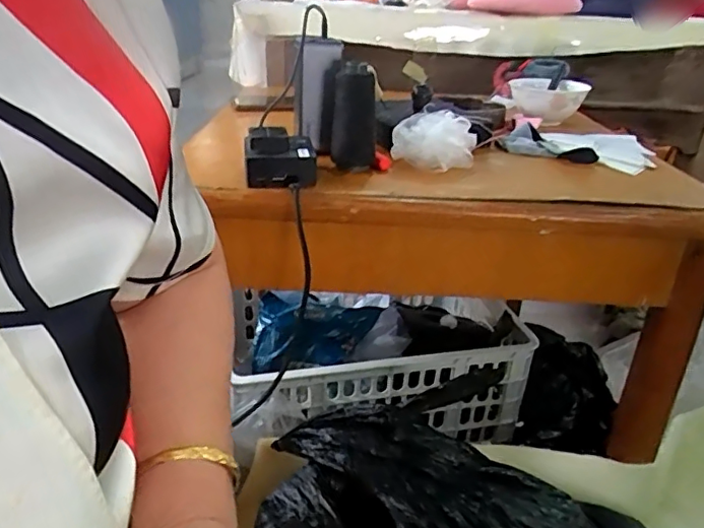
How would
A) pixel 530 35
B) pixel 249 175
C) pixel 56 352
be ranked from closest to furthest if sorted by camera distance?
pixel 56 352 < pixel 249 175 < pixel 530 35

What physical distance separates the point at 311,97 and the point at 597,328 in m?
1.057

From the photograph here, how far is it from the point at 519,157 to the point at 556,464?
0.411 m

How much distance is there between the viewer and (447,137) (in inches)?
25.29

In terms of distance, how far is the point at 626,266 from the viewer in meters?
0.579

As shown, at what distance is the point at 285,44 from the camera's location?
44.15 inches

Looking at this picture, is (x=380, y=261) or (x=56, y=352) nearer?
(x=56, y=352)

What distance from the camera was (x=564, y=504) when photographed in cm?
64.2

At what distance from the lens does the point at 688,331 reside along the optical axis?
0.639 meters

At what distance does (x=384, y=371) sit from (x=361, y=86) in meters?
0.415

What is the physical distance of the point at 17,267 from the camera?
0.188 metres

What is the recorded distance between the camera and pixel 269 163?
1.851 ft

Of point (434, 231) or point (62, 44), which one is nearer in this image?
point (62, 44)

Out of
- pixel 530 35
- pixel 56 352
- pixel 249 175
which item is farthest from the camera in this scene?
pixel 530 35

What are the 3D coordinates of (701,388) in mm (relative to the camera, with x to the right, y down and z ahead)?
(677, 241, 1109)

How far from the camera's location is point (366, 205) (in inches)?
22.24

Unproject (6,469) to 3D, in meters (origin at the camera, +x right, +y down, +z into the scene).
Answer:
(-0.102, 0.061, 0.168)

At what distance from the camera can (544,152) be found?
712 millimetres

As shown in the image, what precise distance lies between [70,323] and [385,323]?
0.813 meters

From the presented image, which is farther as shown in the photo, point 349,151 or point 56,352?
point 349,151

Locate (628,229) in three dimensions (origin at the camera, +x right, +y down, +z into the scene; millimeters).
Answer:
(266, -33, 552)

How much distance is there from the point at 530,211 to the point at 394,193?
0.441 ft

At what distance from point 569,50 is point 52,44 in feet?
3.509
